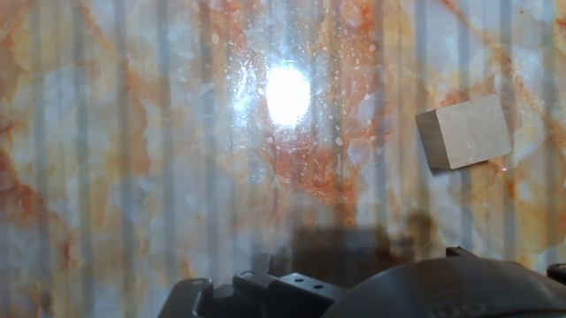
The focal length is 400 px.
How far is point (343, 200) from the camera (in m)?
0.430
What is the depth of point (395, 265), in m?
0.430
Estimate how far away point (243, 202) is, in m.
0.430
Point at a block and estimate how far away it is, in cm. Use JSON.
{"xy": [462, 128], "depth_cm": 36.7}
